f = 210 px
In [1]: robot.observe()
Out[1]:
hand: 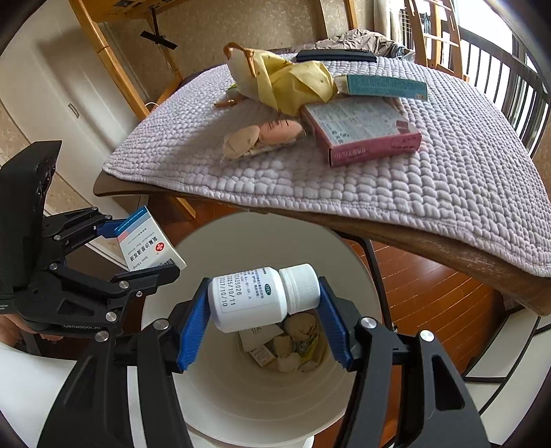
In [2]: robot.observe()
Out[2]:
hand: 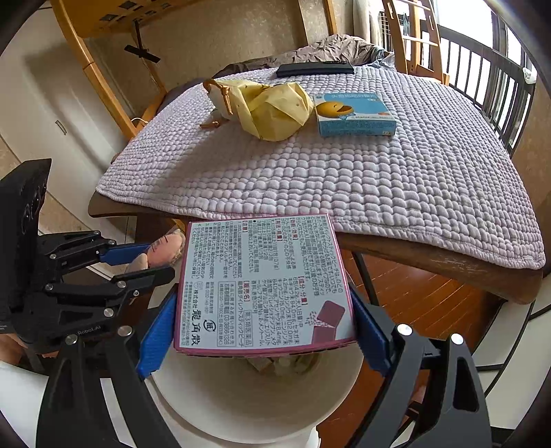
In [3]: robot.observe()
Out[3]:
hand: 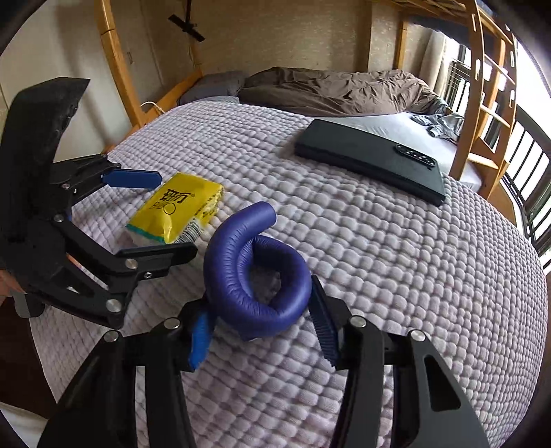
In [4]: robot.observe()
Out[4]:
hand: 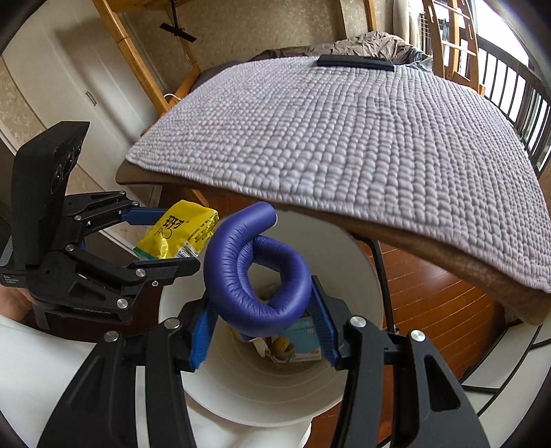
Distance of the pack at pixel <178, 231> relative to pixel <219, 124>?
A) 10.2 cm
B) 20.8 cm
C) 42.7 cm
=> B)
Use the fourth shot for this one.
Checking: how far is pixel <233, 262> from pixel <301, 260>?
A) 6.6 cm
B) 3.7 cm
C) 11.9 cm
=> B)
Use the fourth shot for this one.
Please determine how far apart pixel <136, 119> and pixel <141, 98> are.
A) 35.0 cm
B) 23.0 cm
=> B)
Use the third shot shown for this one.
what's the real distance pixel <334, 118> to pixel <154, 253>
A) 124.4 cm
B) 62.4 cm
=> A)
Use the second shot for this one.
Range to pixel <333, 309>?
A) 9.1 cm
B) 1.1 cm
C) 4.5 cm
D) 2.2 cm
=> A)
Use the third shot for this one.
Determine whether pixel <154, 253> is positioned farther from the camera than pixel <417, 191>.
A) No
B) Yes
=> A)
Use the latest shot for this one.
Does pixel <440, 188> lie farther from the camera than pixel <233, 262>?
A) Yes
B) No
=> A)
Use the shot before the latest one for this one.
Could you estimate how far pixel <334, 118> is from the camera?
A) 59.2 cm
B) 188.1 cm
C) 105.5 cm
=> C)
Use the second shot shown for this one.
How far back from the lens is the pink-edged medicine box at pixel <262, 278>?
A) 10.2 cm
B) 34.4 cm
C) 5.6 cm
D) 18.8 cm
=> A)
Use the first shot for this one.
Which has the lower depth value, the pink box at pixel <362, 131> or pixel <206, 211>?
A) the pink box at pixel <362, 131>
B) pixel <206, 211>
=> A)
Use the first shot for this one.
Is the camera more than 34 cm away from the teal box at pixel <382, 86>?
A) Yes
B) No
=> B)
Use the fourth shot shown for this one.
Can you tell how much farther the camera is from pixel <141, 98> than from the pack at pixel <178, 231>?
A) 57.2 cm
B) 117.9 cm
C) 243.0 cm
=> B)
